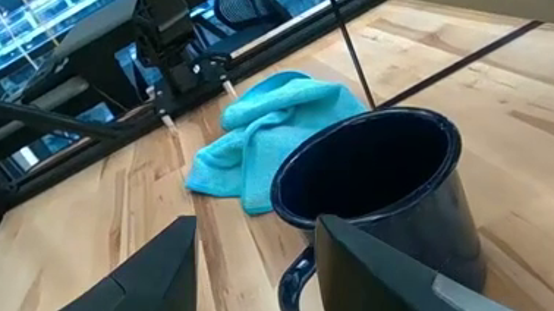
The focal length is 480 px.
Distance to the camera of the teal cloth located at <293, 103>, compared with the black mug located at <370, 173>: farther.
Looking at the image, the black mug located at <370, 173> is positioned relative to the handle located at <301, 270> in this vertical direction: up.
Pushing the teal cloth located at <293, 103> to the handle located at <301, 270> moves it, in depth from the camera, closer
